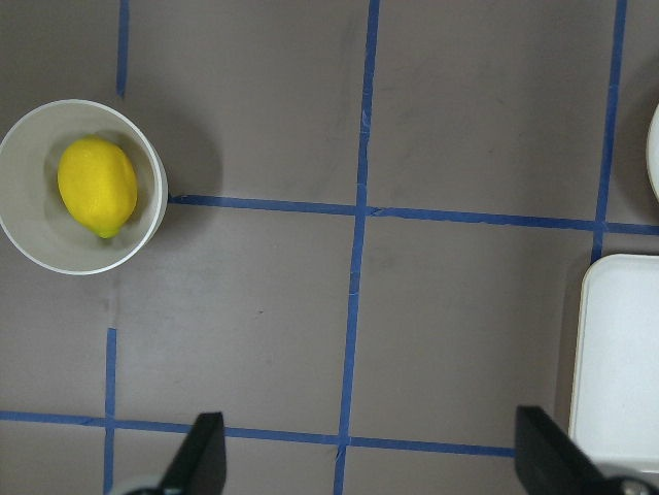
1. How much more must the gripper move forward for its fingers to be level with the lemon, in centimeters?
Around 27.5 centimeters forward.
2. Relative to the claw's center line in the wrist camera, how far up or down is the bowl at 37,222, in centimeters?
Just 4.9 centimeters up.
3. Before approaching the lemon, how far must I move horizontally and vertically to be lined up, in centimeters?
Move the gripper 22.1 centimeters to the left and 8.5 centimeters up.
